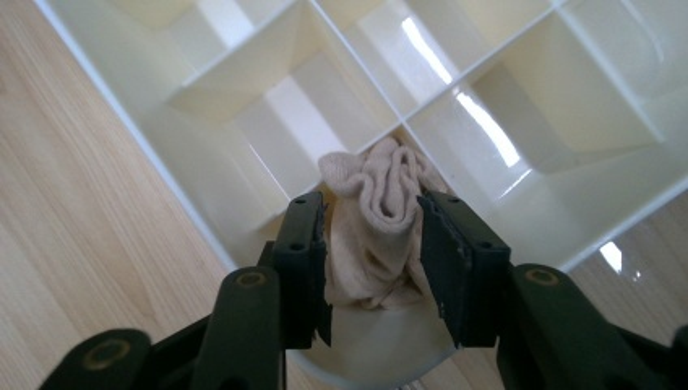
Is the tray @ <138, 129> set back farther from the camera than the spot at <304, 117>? no
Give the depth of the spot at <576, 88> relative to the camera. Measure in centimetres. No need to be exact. 13
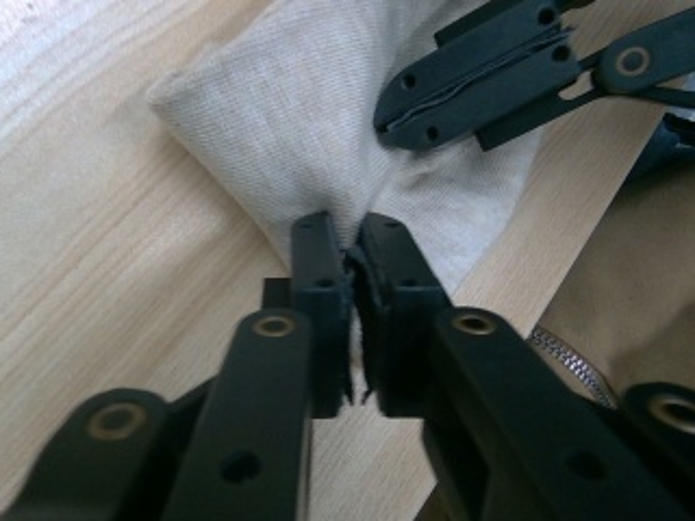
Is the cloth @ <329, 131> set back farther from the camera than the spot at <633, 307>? no
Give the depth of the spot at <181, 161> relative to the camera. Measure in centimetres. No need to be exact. 11
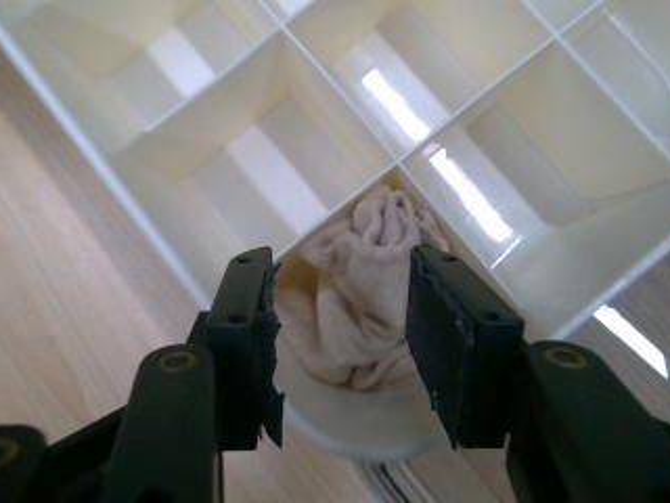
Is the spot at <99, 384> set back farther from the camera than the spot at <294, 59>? yes
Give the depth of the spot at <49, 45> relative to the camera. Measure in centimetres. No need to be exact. 15
